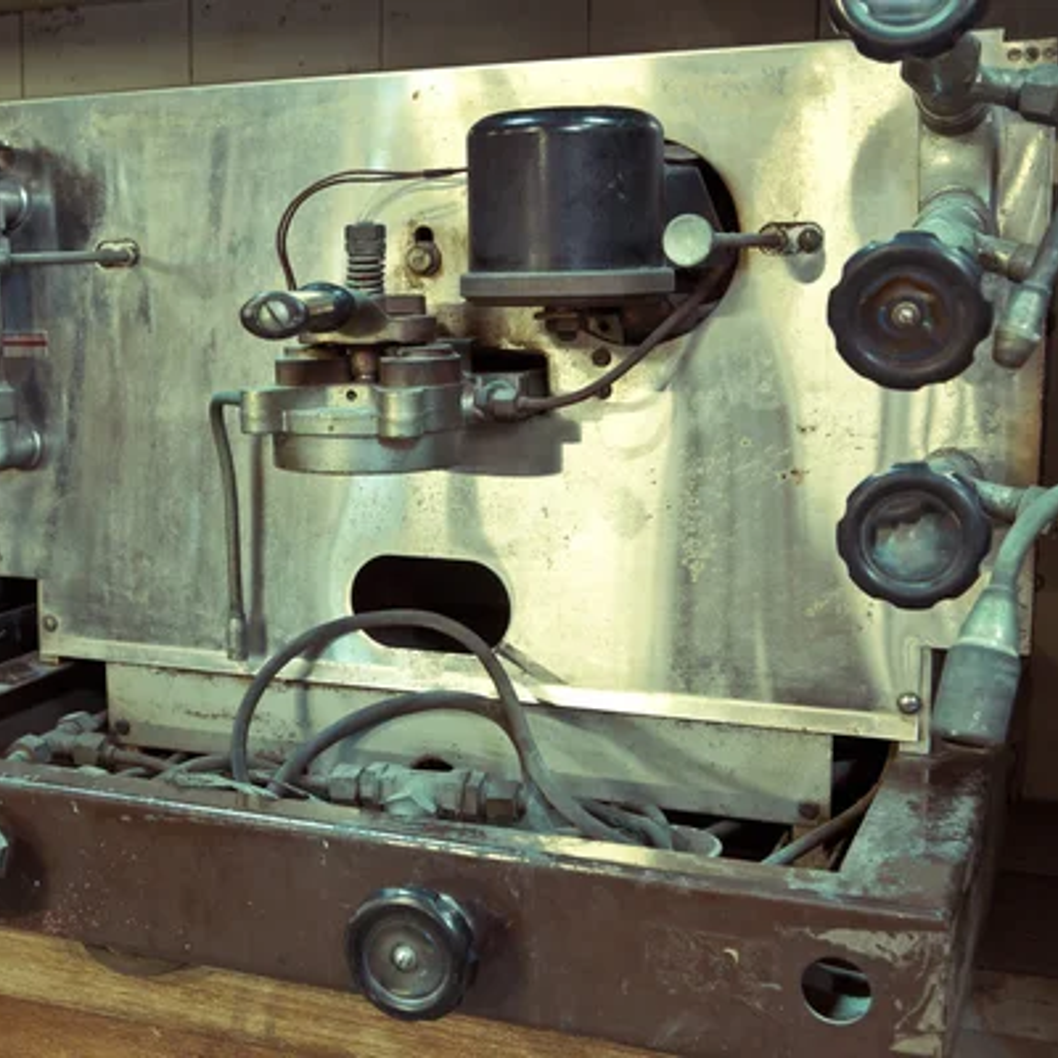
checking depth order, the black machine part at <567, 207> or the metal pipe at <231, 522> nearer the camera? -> black machine part
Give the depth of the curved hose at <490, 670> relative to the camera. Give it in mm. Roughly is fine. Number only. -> 1093
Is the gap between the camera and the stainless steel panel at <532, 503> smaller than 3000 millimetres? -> yep
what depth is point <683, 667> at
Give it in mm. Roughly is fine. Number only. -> 1104
